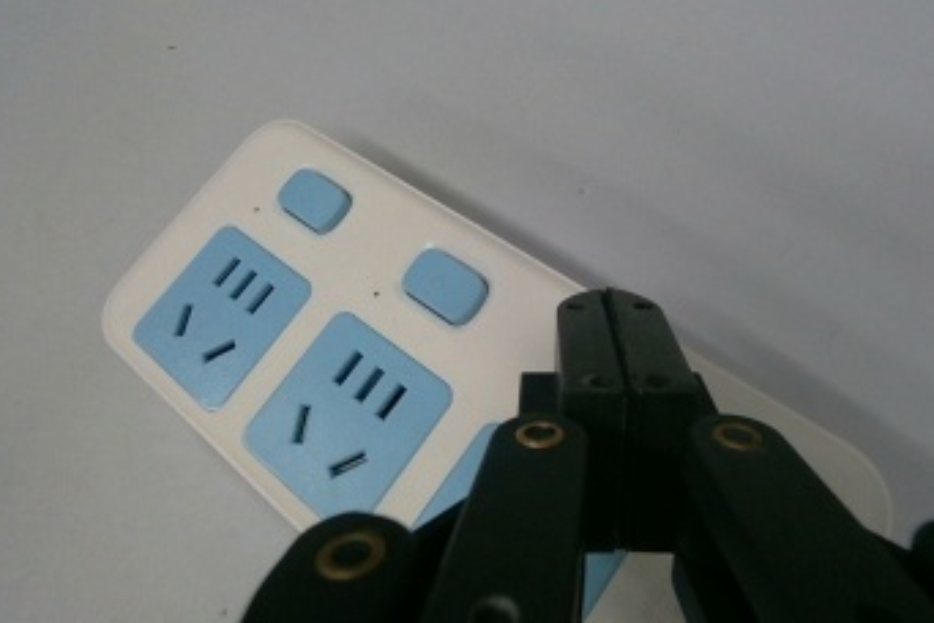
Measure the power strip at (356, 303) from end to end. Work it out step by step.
Physical size ~ 6.9 cm
Endpoints: (222, 452), (444, 206)
Size in pixels = sqrt((444 - 222)**2 + (452 - 206)**2) = 331 px
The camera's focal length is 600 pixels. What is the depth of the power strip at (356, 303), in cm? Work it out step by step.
Distance = focal length * physical size / size in pixels = 600 * 6.9 / 331 = 12.5 cm
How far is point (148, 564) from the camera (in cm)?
14.7
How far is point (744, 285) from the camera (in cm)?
14.0
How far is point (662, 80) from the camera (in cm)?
16.4
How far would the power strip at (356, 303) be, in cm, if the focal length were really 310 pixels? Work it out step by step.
Distance = focal length * physical size / size in pixels = 310 * 6.9 / 331 = 6.5 cm
